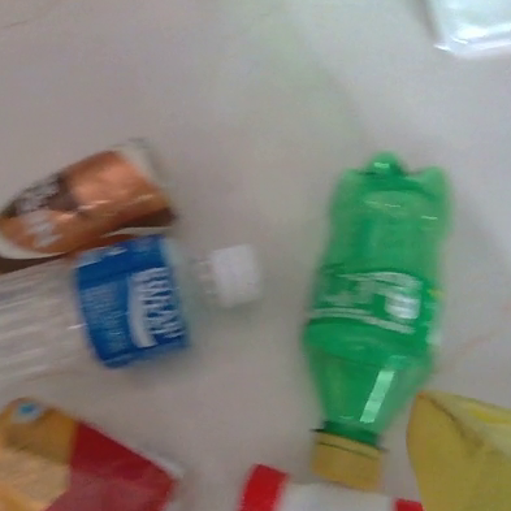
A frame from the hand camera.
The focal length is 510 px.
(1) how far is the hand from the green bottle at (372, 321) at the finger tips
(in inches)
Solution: Around 5.8 inches
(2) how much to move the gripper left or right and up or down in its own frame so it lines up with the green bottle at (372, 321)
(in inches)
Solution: 2.9 inches right, then 2.4 inches down
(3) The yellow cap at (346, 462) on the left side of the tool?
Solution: No
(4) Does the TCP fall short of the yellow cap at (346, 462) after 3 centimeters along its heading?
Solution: Yes
